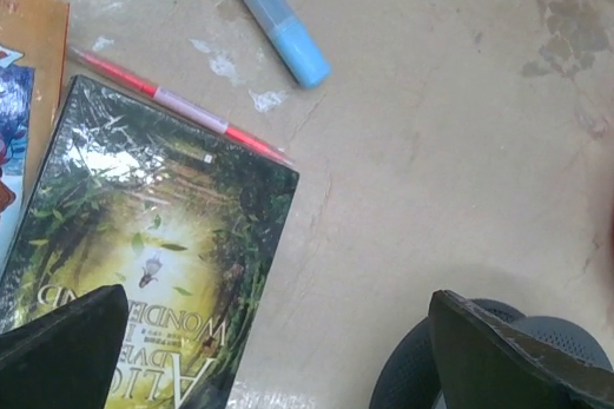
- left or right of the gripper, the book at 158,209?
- Left.
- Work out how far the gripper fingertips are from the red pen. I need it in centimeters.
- 19.9 cm.
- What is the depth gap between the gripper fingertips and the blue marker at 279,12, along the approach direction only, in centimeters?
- 23.4 cm.
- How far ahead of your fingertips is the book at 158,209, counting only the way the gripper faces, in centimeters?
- 11.3 cm.
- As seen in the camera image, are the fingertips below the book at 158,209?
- Yes.
